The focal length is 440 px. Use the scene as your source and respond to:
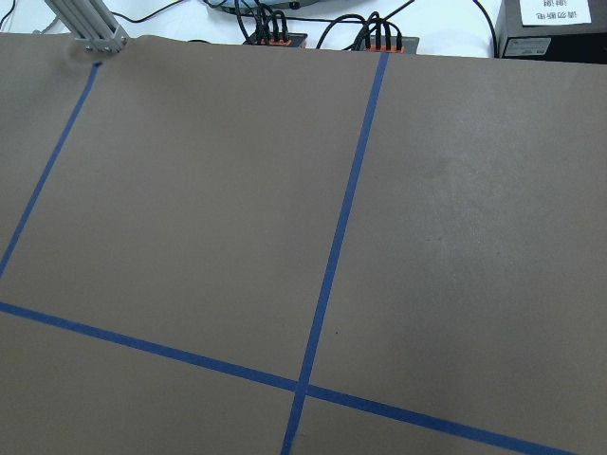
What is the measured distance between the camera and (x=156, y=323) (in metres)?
0.461

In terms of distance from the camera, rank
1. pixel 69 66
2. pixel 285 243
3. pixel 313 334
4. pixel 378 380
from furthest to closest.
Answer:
1. pixel 69 66
2. pixel 285 243
3. pixel 313 334
4. pixel 378 380

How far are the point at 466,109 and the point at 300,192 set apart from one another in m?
0.206

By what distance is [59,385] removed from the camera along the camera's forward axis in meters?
0.456

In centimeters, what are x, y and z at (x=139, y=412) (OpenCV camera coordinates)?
(-16.1, 18.4, 42.9)

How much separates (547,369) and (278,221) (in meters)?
0.290

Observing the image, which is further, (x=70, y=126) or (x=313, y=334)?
(x=70, y=126)

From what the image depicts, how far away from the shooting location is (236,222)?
489mm

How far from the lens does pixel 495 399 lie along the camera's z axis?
0.375 meters

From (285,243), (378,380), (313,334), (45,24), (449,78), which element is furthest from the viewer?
(45,24)

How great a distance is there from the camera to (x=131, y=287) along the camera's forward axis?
1.586 ft

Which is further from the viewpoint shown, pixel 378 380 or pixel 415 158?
pixel 415 158

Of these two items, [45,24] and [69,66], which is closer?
[69,66]

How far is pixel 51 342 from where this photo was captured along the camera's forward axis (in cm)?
47.7

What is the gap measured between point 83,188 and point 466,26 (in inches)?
23.07

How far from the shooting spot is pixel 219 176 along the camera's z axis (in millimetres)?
516

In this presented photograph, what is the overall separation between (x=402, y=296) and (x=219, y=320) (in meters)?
0.186

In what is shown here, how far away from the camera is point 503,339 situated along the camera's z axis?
1.285 feet

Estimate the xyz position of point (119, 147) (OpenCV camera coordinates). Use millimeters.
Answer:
(-236, -101, 562)

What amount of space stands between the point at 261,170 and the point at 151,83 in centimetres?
21.9

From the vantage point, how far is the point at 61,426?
43.9 cm

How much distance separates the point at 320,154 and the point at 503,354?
27.6 centimetres

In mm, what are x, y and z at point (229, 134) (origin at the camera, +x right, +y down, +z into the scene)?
(-91, -113, 536)
